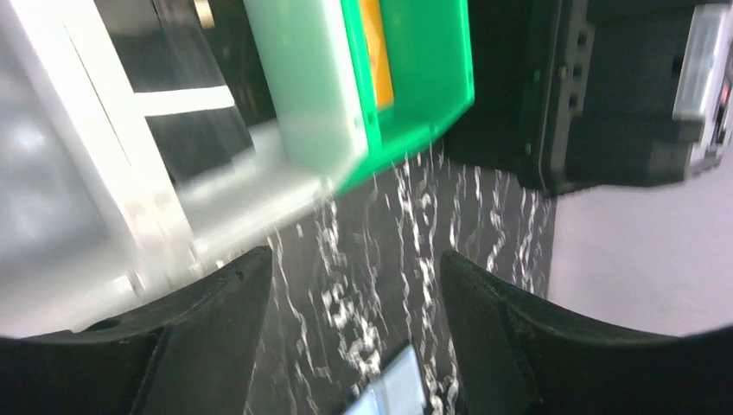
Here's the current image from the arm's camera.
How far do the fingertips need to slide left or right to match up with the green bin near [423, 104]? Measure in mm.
right by 57 millimeters
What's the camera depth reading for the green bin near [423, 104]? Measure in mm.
319 millimeters
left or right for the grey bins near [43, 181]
left
